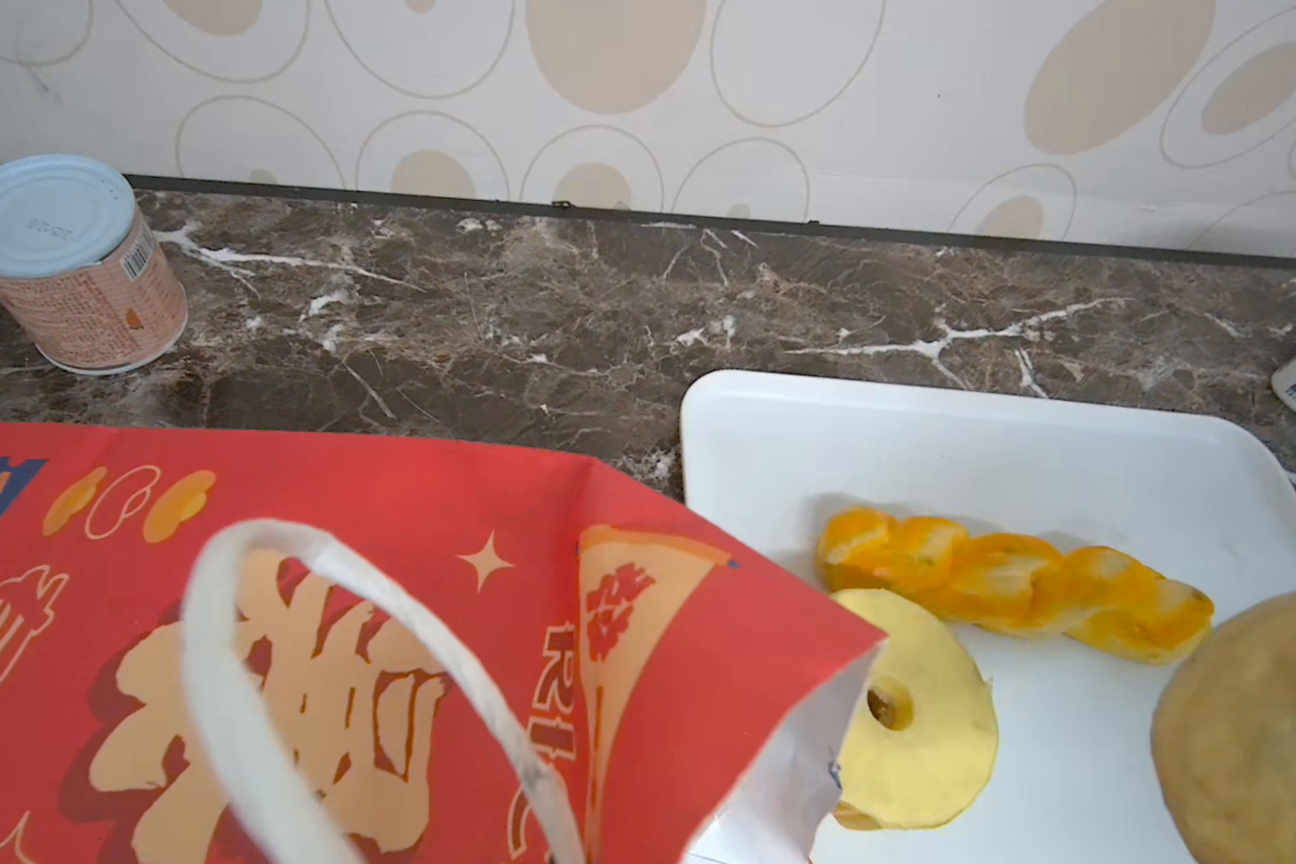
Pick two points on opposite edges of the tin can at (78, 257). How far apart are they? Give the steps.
Real span ≈ 7.3 cm
Opposite edges: (11, 314), (136, 208)
Span in the image = √((136 - 11)² + (314 - 208)²) = 164 px
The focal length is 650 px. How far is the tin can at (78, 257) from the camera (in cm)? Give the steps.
Depth = focal length · real span / span in the image = 650 · 7.3 / 164 = 28.9 cm
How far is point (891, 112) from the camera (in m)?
0.436
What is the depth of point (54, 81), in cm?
37.8
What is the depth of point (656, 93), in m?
0.414
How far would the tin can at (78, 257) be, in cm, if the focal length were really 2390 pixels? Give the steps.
Depth = focal length · real span / span in the image = 2390 · 7.3 / 164 = 106.4 cm
